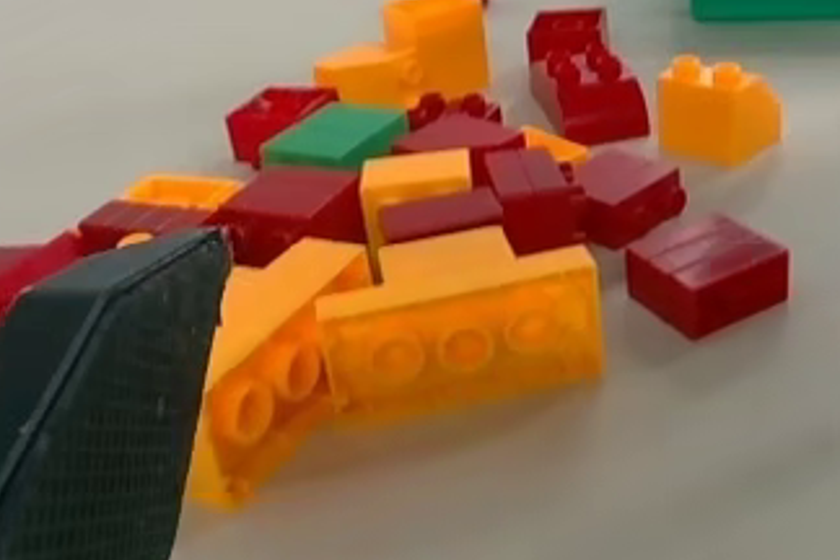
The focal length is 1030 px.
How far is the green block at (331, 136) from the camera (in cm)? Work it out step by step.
Physical size ≈ 3.9 cm
Endpoints: (278, 136), (400, 136)
Size in the image = 400 − 278 = 122 px
Depth = focal length × physical size / size in the image = 1030 × 3.9 / 122 = 32.9 cm
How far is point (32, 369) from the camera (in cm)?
6.8
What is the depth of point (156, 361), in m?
0.083
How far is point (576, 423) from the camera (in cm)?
22.6
